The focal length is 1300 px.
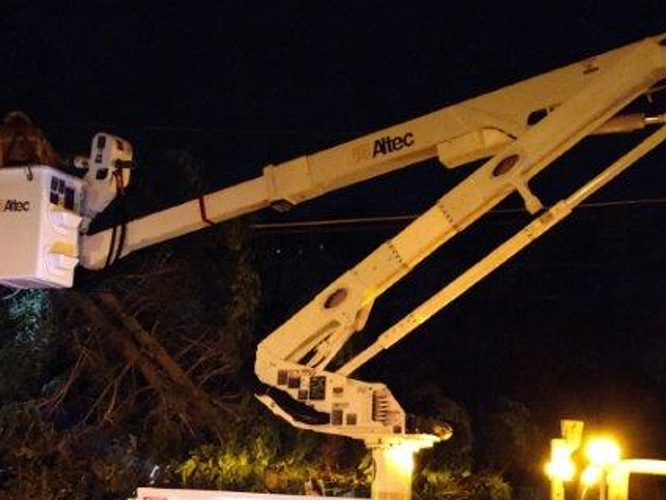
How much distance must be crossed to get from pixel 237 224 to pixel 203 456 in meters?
2.61

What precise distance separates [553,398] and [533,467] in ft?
29.4

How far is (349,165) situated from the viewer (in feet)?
38.5

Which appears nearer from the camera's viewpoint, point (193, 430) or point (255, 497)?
point (255, 497)

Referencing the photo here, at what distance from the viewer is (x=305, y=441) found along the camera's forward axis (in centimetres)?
1432

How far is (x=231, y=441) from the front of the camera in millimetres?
14019

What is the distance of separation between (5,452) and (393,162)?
202 inches

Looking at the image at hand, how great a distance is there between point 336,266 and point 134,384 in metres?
5.04

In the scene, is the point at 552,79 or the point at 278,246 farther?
the point at 278,246

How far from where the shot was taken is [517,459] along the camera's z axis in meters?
17.2

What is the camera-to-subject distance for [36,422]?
13.5 m

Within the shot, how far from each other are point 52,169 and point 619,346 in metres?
19.8

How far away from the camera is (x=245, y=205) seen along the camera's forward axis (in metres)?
11.8

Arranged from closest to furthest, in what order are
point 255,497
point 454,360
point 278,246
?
point 255,497 < point 278,246 < point 454,360

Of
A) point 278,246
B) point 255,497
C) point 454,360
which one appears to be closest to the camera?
point 255,497

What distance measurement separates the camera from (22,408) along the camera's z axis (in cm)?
1349

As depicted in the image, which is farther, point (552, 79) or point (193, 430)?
point (193, 430)

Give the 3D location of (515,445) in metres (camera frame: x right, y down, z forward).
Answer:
(2.41, 2.60, 17.29)

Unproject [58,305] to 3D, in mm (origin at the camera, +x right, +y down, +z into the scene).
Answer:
(-3026, 611, 14147)

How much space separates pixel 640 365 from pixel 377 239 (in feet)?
37.6

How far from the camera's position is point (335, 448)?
1438 centimetres

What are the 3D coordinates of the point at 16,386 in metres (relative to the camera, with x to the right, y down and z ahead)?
(-3.46, 1.48, 13.91)

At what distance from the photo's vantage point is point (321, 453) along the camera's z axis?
47.1ft
